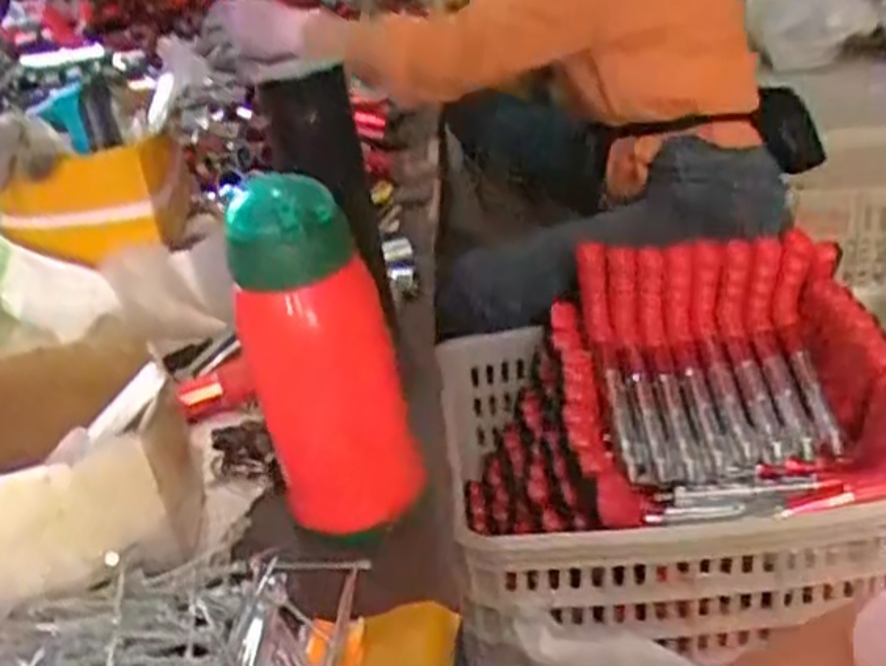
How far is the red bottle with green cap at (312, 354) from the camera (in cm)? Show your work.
Opposite edges: (267, 172), (376, 528)
Actual size ≈ 20.5 cm
Size in pixels = sqrt((376 - 267)^2 + (528 - 172)^2) = 372 px
Focal length ≈ 950 px
Distance = focal length * actual size / size in pixels = 950 * 20.5 / 372 = 52.4 cm
